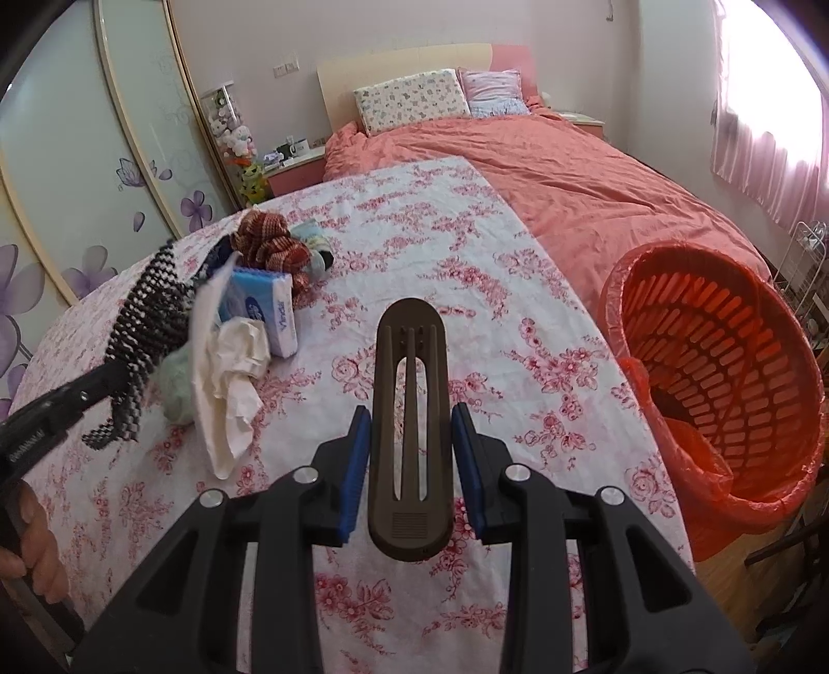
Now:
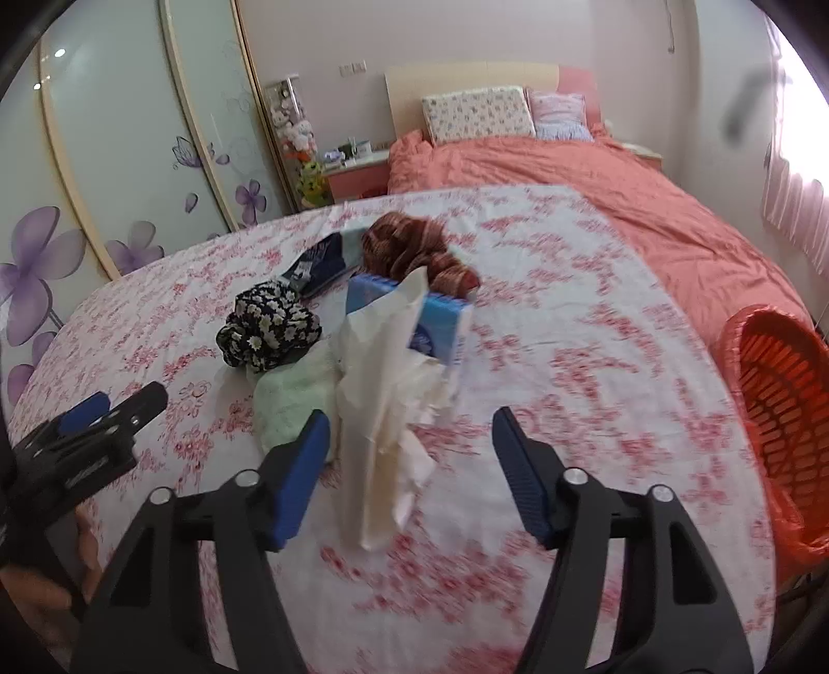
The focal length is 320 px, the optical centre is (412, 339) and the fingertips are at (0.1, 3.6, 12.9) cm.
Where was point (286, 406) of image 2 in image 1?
[176, 375]
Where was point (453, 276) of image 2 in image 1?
[281, 255]
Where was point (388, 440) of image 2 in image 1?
[216, 386]
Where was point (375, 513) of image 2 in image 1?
[220, 448]
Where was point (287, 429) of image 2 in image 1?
[175, 393]
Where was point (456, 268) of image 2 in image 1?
[290, 248]
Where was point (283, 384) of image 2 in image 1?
[175, 360]
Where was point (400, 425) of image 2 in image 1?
[219, 372]
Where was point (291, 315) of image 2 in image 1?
[182, 307]
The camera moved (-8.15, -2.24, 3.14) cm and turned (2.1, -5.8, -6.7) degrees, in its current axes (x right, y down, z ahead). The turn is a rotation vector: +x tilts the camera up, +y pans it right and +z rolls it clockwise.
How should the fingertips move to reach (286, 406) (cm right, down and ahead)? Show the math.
Same point in image 1: (176, 375)
Lens distortion: too large to triangulate
Depth by eye ≈ 16.2 cm
Right of the camera ≈ -6.8 cm
Down from the camera ≈ 3.7 cm
From the fingertips = (right, down, depth) - fingertips = (-6.8, 3.7, 16.2) - (0.1, 3.6, 12.9) = (-6.9, 0.1, 3.3) cm
Between the fingers? no
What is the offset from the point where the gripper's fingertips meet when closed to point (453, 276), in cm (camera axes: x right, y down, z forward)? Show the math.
Same point in image 1: (281, 255)
Lens distortion: too large to triangulate
Depth by eye ≈ 17.1 cm
Right of the camera = (x - centre x) · depth / focal length = (453 - 412) · 17.1 / 320 = 2.2 cm
Down from the camera = (y - centre y) · depth / focal length = (276 - 339) · 17.1 / 320 = -3.4 cm
From the fingertips = (right, down, depth) - fingertips = (2.2, -3.4, 17.1) - (0.1, 3.6, 12.9) = (2.1, -7.0, 4.2) cm
Between the fingers? no
